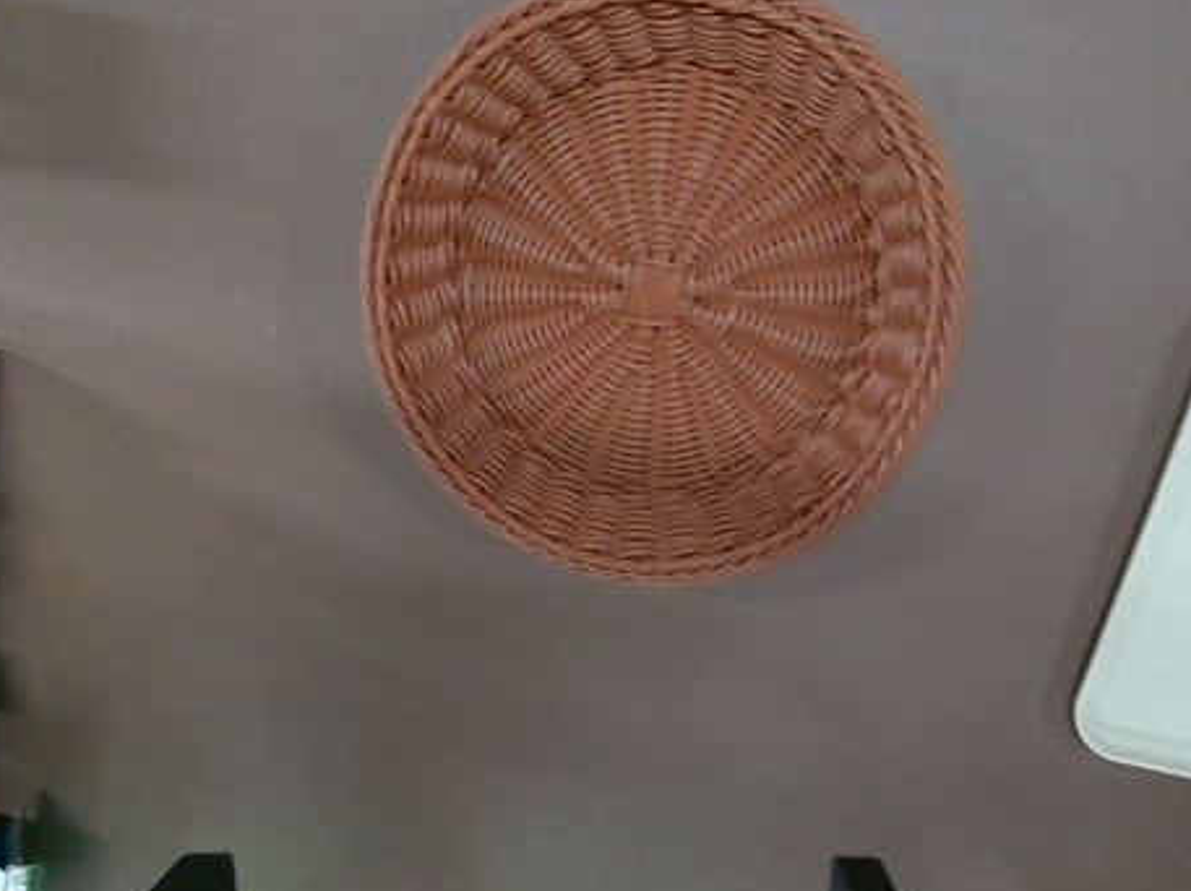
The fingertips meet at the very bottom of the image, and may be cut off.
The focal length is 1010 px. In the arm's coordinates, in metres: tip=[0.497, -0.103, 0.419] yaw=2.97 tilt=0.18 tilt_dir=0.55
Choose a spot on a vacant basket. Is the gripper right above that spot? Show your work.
Vacant basket: at (663, 269)
Going straight down, the gripper lands at: (690, 434)
Error right in the image ≈ -0.015 m
Error up in the image ≈ 0.087 m
Image right, in the arm's axes = (cos(yaw), sin(yaw)) = (cos(2.97), sin(2.97)) = (-0.985, 0.171)
Image up, in the arm's axes = (-sin(yaw), cos(yaw)) = (-0.171, -0.985)
Move = error right × image right + error up × image up = -0.015 × (-0.985, 0.171) + 0.087 × (-0.171, -0.985) = (0.000, -0.088) m
Goal = tip + move = (0.497, -0.103) + (0.000, -0.088) = (0.497, -0.191) m
Distance to move = √(0.000² + (-0.088)²) = 0.088 m
Lined up (within 0.02 m)? 0.088 ≥ 0.02, so no
